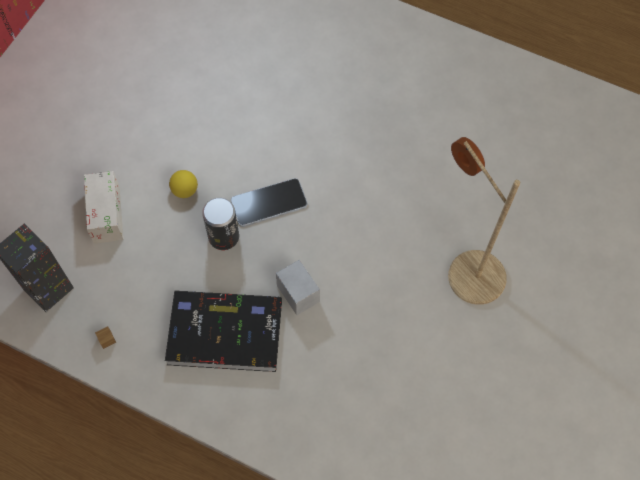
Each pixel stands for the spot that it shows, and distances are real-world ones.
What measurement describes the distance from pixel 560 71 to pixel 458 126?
28.9 cm

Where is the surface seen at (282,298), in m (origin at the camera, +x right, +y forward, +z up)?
(-0.077, 1.896, -0.120)

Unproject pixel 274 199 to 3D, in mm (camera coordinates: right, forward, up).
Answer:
(-98, 1983, 87)

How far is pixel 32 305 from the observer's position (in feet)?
6.185

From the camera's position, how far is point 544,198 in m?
1.998

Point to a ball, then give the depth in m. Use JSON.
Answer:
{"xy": [183, 184], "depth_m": 1.942}

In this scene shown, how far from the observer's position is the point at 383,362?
6.035ft

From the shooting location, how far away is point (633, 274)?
6.312ft

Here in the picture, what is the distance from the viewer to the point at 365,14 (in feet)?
7.232

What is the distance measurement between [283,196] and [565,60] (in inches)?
62.15

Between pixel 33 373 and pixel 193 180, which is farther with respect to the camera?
pixel 33 373

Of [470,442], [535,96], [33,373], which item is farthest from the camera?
[33,373]

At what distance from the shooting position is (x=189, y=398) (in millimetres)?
1806

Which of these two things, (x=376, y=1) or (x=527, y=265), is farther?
(x=376, y=1)

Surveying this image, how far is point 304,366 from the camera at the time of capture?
183.5 cm

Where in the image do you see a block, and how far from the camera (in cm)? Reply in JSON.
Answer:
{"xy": [298, 287], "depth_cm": 183.1}

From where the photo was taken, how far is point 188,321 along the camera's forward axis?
1.842m

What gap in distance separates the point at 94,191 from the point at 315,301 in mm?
515

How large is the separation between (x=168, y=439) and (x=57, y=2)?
121.5 cm
